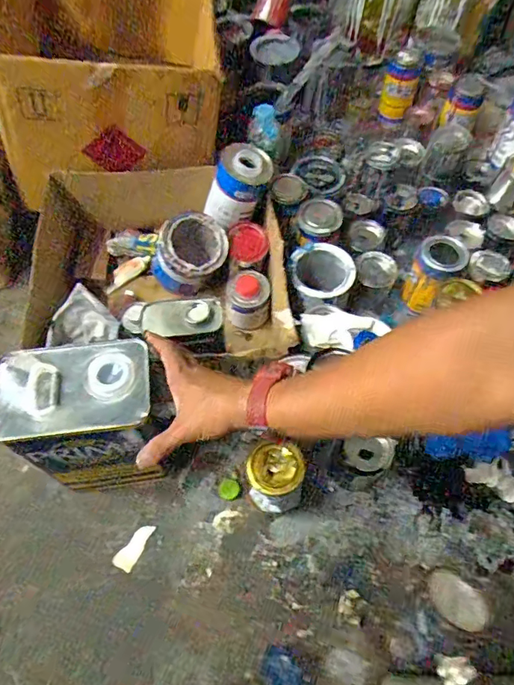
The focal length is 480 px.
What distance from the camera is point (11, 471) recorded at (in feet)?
2.321

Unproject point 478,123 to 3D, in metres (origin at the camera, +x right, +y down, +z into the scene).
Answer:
(0.465, -0.460, 1.002)

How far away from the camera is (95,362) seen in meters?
0.533

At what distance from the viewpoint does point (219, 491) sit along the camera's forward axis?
2.325 feet

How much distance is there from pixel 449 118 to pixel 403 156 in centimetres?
16.2

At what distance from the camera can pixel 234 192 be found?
2.416ft

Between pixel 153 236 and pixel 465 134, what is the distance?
24.22 inches

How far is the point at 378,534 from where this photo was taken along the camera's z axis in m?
0.681

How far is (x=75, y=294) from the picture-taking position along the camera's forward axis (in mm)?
709

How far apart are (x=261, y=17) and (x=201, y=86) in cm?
43.8

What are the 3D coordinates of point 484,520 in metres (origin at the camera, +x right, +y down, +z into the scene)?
(0.327, 0.256, 0.687)

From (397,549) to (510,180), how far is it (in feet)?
2.113

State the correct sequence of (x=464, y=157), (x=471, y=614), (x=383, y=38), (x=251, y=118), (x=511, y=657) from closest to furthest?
(x=471, y=614) → (x=511, y=657) → (x=251, y=118) → (x=464, y=157) → (x=383, y=38)

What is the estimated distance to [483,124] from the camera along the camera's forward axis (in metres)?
1.005

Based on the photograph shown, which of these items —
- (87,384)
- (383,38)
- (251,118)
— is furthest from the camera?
(383,38)

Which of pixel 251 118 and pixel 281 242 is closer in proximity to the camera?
pixel 281 242

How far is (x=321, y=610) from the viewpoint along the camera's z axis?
63.2 centimetres

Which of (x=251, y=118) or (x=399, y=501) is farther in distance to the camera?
(x=251, y=118)

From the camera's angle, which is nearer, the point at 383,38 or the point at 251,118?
the point at 251,118

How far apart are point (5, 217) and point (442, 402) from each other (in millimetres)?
769

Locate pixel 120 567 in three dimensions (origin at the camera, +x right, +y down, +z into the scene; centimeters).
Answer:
(-18.8, 31.0, 65.6)

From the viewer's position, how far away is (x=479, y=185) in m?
0.932

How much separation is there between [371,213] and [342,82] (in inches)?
15.19
